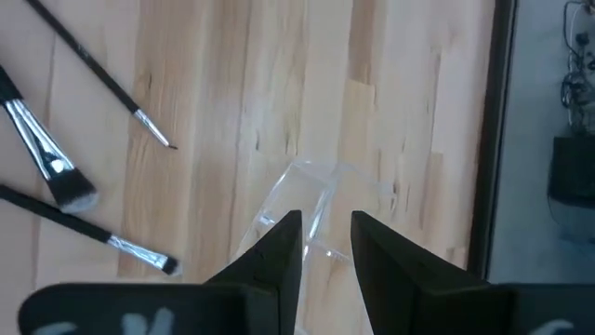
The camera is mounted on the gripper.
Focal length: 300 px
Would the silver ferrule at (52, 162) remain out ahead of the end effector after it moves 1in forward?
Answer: Yes.
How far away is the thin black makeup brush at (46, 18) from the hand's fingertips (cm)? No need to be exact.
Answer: Roughly 20cm.
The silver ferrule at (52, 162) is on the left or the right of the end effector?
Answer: Left.
